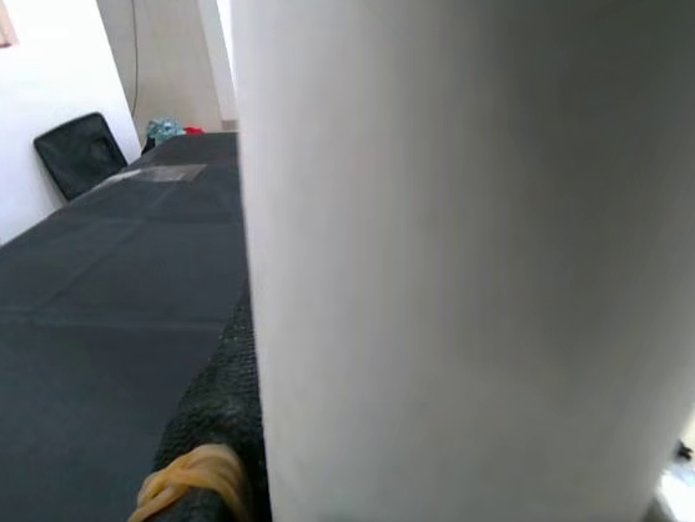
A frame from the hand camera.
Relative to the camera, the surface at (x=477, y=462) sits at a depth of 2.1 inches.
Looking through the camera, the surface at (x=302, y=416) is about 2.3 inches away.
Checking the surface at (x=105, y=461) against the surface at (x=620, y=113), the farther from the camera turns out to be the surface at (x=105, y=461).
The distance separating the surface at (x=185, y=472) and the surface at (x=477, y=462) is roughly 1.4 inches.
